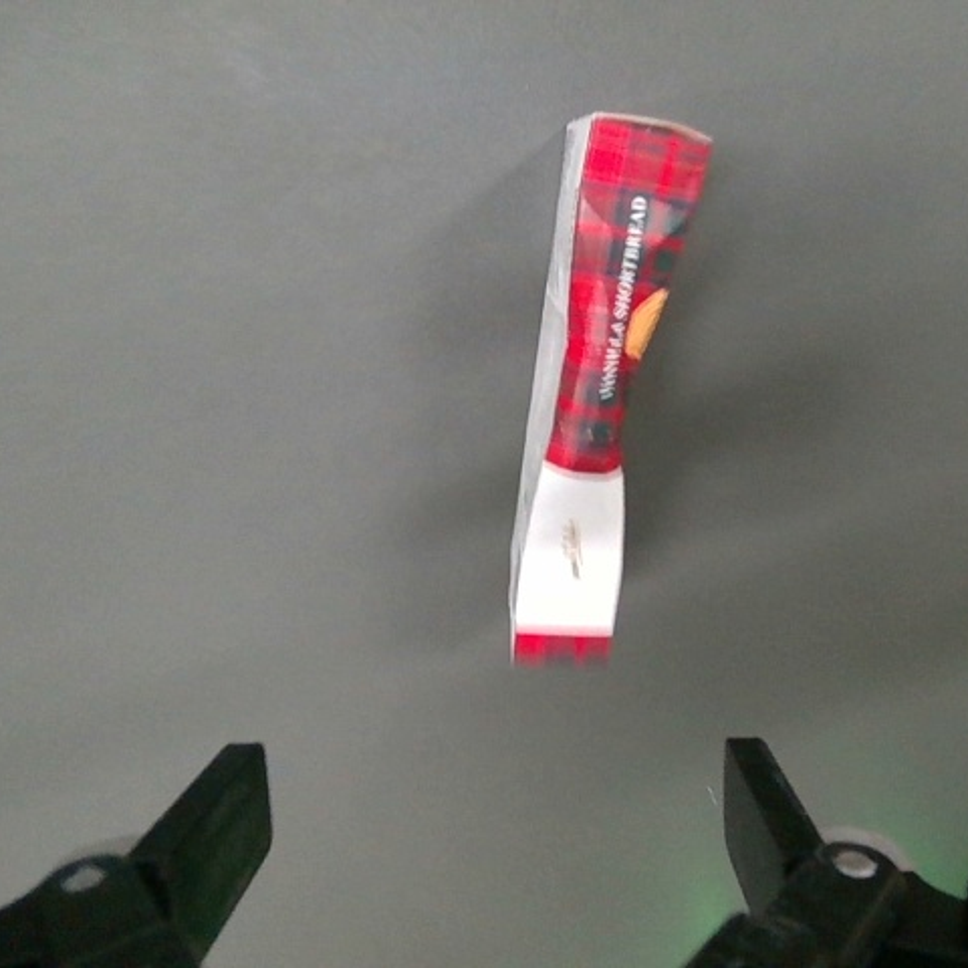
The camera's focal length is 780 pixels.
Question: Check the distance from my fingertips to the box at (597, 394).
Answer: 15.2cm

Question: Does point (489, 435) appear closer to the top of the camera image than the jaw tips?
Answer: yes

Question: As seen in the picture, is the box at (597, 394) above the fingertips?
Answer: yes

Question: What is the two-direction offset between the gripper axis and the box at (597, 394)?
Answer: 3.1cm to the right; 6.8cm up

